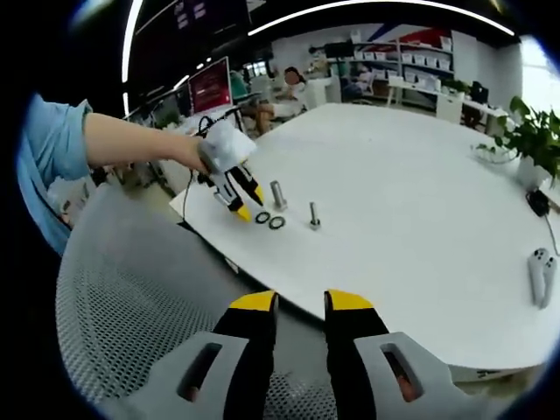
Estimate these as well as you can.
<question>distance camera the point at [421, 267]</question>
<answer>24.6 cm.</answer>
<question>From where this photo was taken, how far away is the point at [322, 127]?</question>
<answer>78.1 cm.</answer>
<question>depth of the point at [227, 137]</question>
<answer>24.2 cm.</answer>
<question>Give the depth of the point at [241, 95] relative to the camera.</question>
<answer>198.0 cm.</answer>
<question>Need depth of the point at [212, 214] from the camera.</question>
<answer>45.7 cm.</answer>
